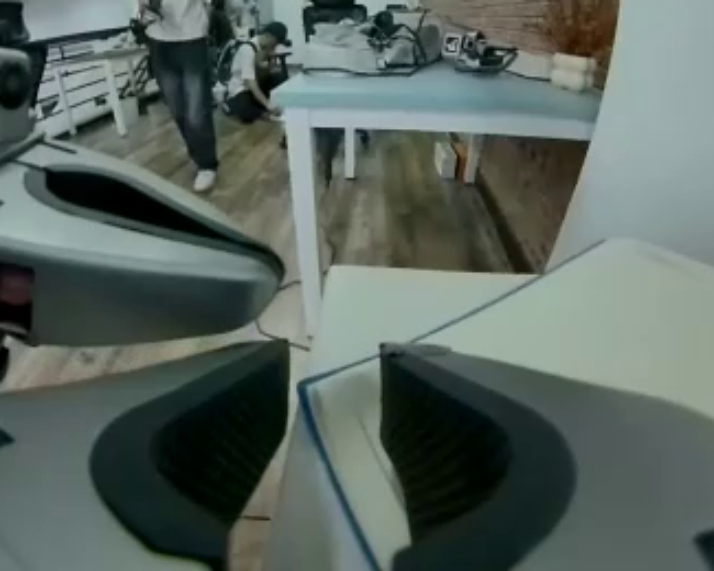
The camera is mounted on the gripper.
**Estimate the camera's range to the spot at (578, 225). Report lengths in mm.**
Roughly 569 mm

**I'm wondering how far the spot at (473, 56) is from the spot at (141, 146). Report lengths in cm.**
Roughly 265.2 cm

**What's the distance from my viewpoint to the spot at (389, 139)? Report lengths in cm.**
Roughly 228.0 cm

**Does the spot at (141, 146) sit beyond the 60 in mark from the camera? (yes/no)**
Yes

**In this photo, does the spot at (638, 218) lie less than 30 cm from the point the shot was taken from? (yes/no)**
No

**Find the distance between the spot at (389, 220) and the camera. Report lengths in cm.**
Roughly 155.1 cm

